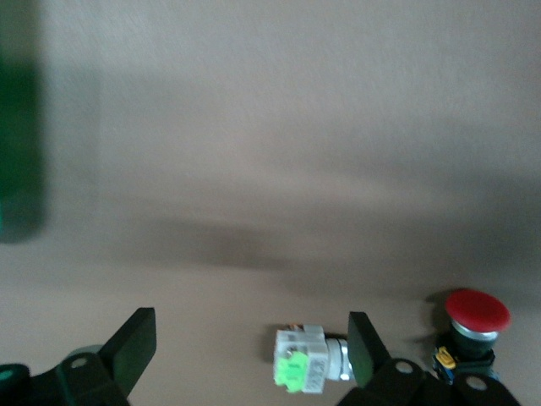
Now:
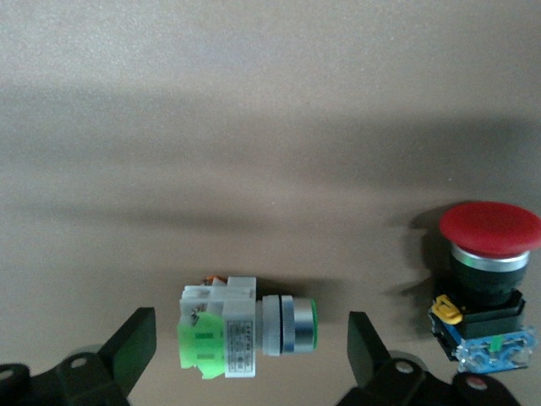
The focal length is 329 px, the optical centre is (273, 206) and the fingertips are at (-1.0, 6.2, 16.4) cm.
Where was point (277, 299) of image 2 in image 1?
[337, 342]
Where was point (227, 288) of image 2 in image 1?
[305, 333]
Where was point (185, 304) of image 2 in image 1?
[282, 344]
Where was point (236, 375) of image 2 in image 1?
[309, 391]
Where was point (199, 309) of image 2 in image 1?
[292, 349]
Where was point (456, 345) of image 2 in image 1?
[449, 380]
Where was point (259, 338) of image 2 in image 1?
[328, 369]
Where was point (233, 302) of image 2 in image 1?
[312, 345]
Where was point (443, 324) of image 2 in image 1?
[442, 366]
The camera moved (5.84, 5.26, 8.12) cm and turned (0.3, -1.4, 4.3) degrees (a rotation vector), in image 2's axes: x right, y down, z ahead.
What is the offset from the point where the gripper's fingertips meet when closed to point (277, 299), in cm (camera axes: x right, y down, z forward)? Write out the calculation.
In image 1: (337, 342)
Lens distortion: small
With the camera's turn undone = (337, 342) rotated by (-0.3, 1.4, -4.3) degrees = (356, 339)
Parallax in x = 356 − 277 = 79 px
Pixels from centre = 356 − 273 = 83 px
Depth = (focal length × move right − pixels from centre × move ahead) ÷ parallax = (329 × 5.84 − 83 × 8.12) ÷ 79 = (1921.36 − 673.96) ÷ 79 = 1247.4 ÷ 79 = 15.8 cm
Right of the camera = (x − centre x) × depth ÷ focal length = (277 − 273) × 15.8 ÷ 329 = 0.2 cm
Down from the camera = (y − centre y) × depth ÷ focal length = (299 − 206) × 15.8 ÷ 329 = 4.5 cm
From the fingertips = (right, down, depth) − fingertips = (0.2, 4.5, 15.8) − (-1.0, 6.2, 16.4) = (1.2, -1.7, -0.6) cm
Would the fingertips close on that exact spot? maybe
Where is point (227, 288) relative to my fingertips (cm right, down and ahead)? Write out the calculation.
In image 1: (305, 333)
Lens distortion: small
With the camera's turn undone = (305, 333) rotated by (-0.3, 1.4, -4.3) degrees = (323, 332)
Parallax in x = 323 − 227 = 96 px
Pixels from centre = 323 − 273 = 50 px
Depth = (focal length × move right − pixels from centre × move ahead) ÷ parallax = (329 × 5.84 − 50 × 8.12) ÷ 96 = (1921.36 − 406) ÷ 96 = 1515.36 ÷ 96 = 15.8 cm
Right of the camera = (x − centre x) × depth ÷ focal length = (227 − 273) × 15.8 ÷ 329 = -2.2 cm
Down from the camera = (y − centre y) × depth ÷ focal length = (288 − 206) × 15.8 ÷ 329 = 3.9 cm
From the fingertips = (right, down, depth) − fingertips = (-2.2, 3.9, 15.8) − (-1.0, 6.2, 16.4) = (-1.2, -2.3, -0.6) cm
Would the fingertips close on that exact spot? no
